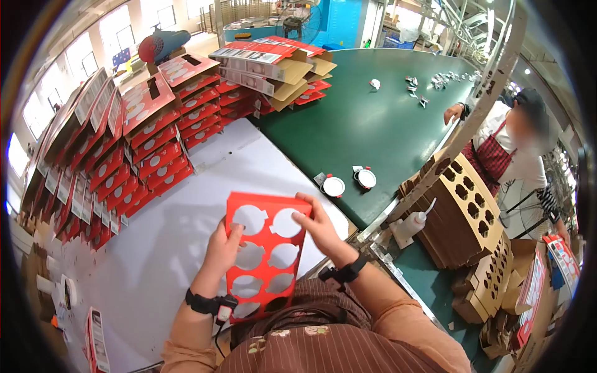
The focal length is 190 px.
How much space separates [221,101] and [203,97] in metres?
0.10

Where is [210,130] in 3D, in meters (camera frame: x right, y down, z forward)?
(-0.390, -0.269, 0.739)

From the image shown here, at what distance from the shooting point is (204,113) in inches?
24.68

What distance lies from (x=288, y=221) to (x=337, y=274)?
0.16 m

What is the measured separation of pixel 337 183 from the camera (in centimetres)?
65.6

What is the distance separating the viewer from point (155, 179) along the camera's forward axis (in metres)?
0.56

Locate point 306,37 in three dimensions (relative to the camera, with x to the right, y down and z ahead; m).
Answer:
(0.084, -1.794, 1.674)

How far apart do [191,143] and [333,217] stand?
0.66 metres

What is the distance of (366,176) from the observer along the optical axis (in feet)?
2.21

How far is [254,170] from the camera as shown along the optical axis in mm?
695

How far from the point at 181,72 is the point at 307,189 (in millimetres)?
623

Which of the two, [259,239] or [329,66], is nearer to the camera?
[259,239]

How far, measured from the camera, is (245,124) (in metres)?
0.83

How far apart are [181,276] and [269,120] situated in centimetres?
74.4

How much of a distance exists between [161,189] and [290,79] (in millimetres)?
628

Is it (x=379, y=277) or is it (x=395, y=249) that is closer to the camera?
(x=379, y=277)

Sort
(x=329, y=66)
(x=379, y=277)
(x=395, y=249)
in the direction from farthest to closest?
(x=329, y=66), (x=395, y=249), (x=379, y=277)

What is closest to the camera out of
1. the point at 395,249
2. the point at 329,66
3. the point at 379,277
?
the point at 379,277

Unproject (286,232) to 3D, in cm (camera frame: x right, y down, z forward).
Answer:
(-2.8, 8.4, 39.2)

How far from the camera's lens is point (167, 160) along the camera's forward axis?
521 millimetres

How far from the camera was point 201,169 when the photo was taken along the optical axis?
2.340ft

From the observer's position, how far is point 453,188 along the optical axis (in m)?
0.46
